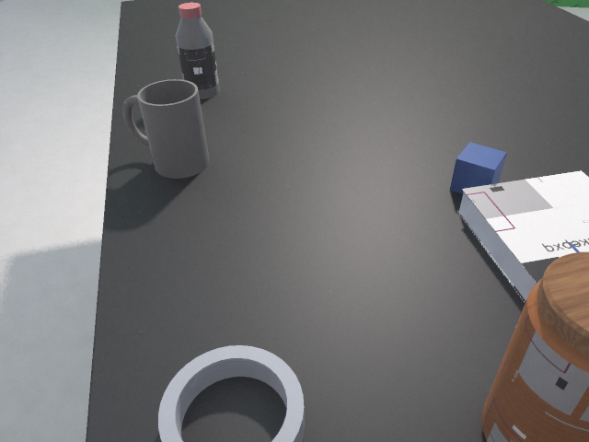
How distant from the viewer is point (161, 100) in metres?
0.593

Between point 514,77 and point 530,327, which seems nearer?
point 530,327

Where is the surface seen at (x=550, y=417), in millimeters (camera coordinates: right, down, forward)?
(139, 106, 270)

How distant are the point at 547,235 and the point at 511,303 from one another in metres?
0.075

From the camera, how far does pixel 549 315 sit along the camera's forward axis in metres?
0.250

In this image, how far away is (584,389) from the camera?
0.246 meters

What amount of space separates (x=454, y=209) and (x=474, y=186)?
0.035m

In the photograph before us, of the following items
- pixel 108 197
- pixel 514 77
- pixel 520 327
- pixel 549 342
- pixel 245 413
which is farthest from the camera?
pixel 514 77

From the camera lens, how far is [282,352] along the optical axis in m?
0.400

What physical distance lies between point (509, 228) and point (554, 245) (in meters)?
0.040

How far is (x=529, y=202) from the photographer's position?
492mm

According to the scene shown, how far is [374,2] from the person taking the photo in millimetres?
1100

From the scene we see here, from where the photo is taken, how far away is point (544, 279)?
0.261 metres

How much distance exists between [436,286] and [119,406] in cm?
28.1

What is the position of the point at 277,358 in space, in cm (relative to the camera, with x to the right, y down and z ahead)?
(-1.3, 10.1, 36.7)

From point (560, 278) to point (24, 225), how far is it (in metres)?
1.784

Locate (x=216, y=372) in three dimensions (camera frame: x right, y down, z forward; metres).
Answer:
(-0.058, 0.114, 0.374)

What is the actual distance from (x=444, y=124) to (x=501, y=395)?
444mm

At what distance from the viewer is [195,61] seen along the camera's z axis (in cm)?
71.7

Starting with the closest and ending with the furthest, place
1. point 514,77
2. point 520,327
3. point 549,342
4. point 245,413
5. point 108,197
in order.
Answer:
point 549,342 → point 520,327 → point 245,413 → point 108,197 → point 514,77

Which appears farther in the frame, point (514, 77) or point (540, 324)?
point (514, 77)

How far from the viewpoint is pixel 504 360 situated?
305 millimetres

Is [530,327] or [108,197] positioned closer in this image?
[530,327]
